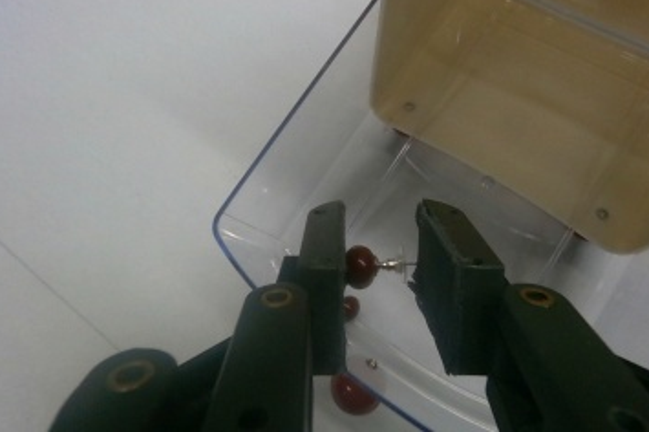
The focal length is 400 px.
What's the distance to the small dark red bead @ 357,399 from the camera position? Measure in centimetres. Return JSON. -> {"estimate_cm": 12.2}
